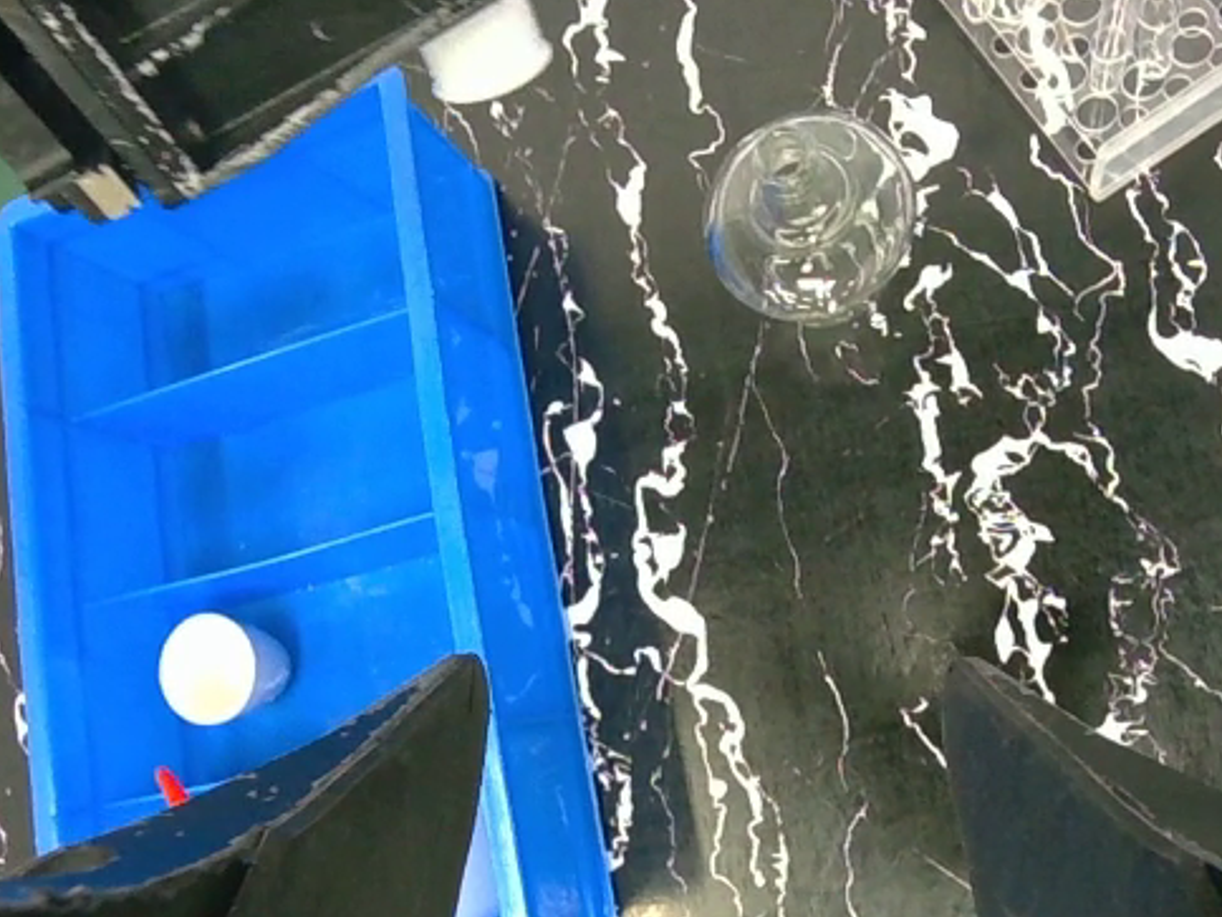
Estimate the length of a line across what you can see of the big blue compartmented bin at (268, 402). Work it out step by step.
Real span ≈ 20.7 cm
Opposite edges: (22, 614), (547, 525)
Span in the image = √((547 − 22)² + (614 − 525)²) = 532 px
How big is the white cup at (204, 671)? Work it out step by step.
Real span ≈ 4.9 cm
Opposite edges: (162, 691), (271, 640)
Span in the image = √((271 − 162)² + (691 − 640)²) = 120 px
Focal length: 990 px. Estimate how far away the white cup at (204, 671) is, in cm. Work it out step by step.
Depth = focal length × real span ÷ span in the image = 990 × 4.9 ÷ 120 = 40.4 cm
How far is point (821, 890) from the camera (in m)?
0.379
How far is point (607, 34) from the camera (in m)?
0.445
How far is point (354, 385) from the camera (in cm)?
44.1
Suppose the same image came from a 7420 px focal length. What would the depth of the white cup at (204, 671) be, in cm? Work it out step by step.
Depth = focal length × real span ÷ span in the image = 7420 × 4.9 ÷ 120 = 303.0 cm
